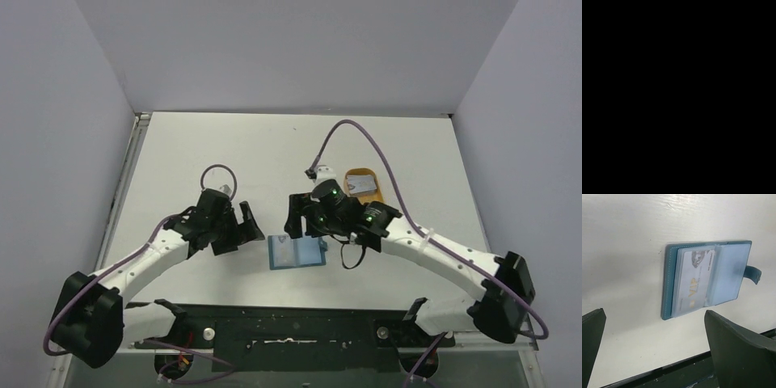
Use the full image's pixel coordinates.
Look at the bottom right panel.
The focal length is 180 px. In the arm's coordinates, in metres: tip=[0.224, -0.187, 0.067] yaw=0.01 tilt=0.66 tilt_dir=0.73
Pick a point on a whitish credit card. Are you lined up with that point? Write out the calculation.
Whitish credit card: at (694, 280)
Spot straight below the gripper: (628, 284)
Gap right in the picture ≈ 0.087 m
Gap up in the picture ≈ -0.009 m (measured parallel to the ground, though from here the point appears above the landing spot)
Picture right, in the arm's axes = (cos(yaw), sin(yaw)) = (cos(0.01), sin(0.01)) = (1.000, 0.010)
Picture up, in the arm's axes = (-sin(yaw), cos(yaw)) = (-0.010, 1.000)
Move = gap right × picture right + gap up × picture up = 0.087 × (1.000, 0.010) + (-0.009) × (-0.010, 1.000) = (0.087, -0.008) m
New position = tip + move = (0.224, -0.187) + (0.087, -0.008) = (0.311, -0.195) m
Distance to move = √(0.087² + (-0.008)²) = 0.087 m
Lined up (within 0.02 m)? 0.087 ≥ 0.02, so no
